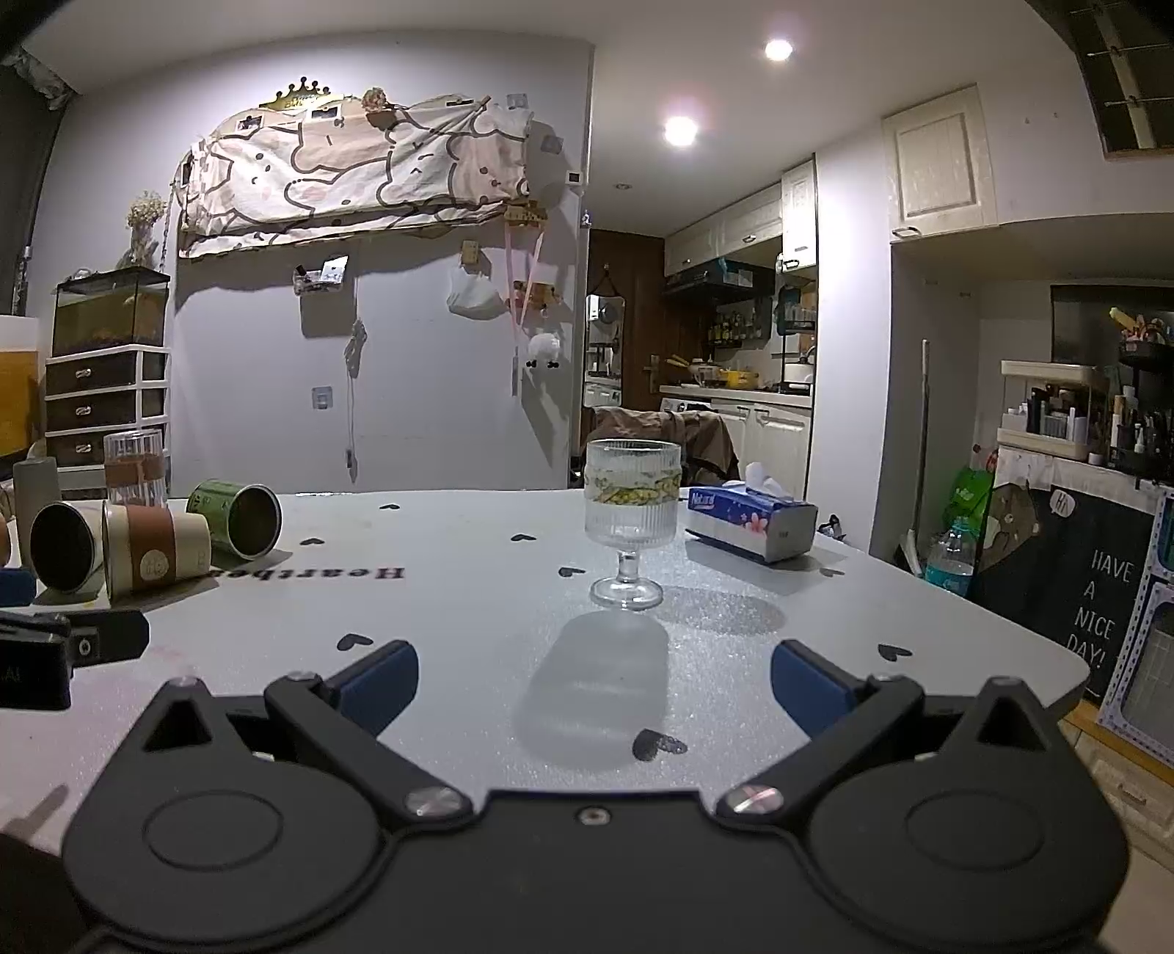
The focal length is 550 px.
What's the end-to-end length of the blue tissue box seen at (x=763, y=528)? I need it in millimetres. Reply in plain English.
Physically, the blue tissue box seen at (x=763, y=528) is about 139 millimetres in length.
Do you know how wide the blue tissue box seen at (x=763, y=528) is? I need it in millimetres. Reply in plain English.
Width-wise, the blue tissue box seen at (x=763, y=528) comes in at 64 millimetres.
